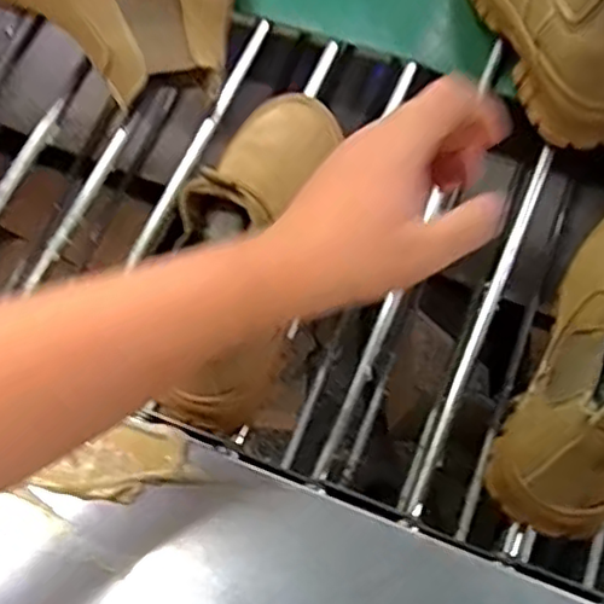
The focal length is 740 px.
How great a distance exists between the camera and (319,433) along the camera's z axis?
4.220 feet

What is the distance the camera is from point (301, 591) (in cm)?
47.0

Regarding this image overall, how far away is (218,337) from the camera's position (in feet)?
1.163

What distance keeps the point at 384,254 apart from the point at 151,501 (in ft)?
0.841

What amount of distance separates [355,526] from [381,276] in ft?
0.682

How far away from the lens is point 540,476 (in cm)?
48.4

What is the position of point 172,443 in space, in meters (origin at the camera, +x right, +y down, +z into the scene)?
(-0.095, 0.104, 0.519)

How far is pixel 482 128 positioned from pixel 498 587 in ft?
0.929

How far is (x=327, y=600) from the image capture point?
1.536 ft

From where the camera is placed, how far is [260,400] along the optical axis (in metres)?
0.552

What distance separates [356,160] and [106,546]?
0.308 metres

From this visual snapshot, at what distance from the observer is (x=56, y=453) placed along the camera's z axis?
0.349m

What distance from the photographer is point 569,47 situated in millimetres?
662

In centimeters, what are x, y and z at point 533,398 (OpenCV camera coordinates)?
(15.6, 6.9, 52.1)

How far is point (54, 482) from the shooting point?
0.490m

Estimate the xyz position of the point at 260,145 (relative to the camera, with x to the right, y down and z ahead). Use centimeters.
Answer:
(-3.7, -12.6, 63.5)
